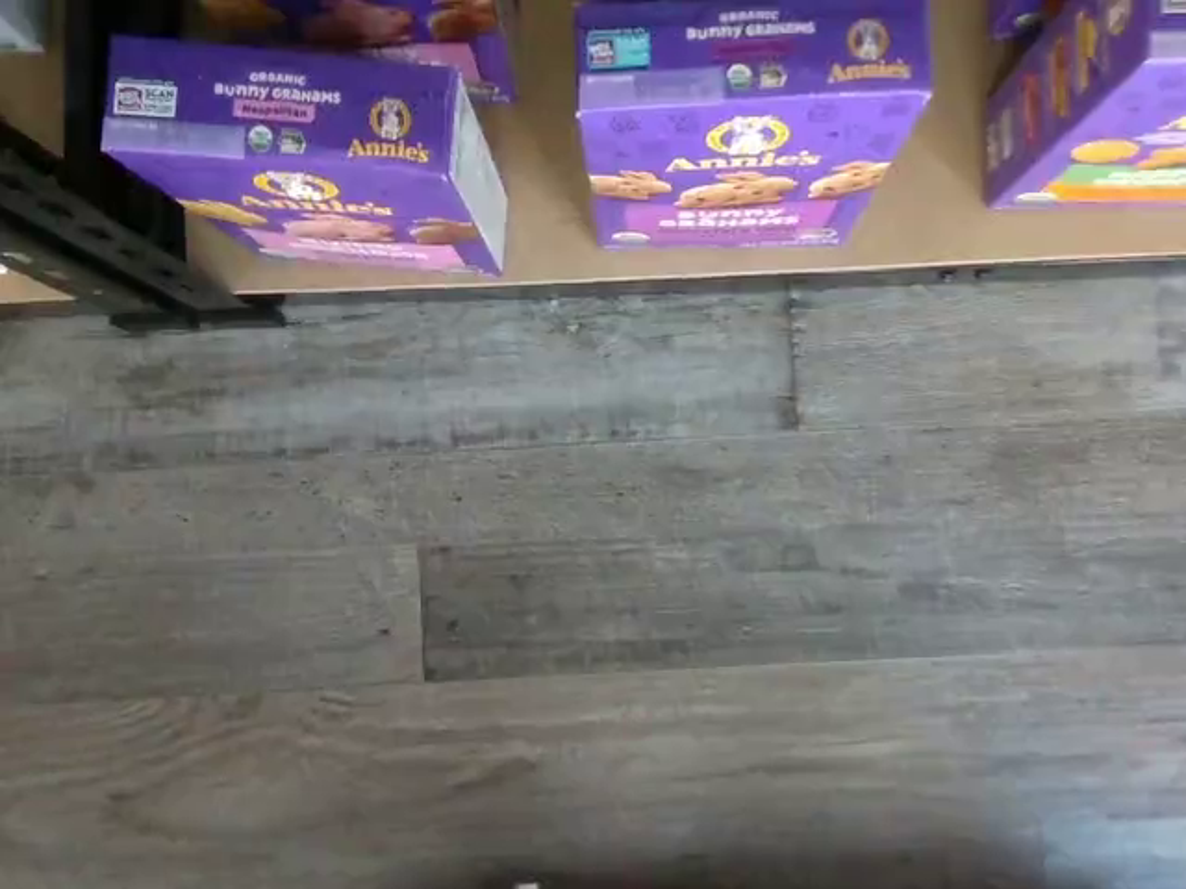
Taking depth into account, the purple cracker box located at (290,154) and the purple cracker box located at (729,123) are 7 inches apart.
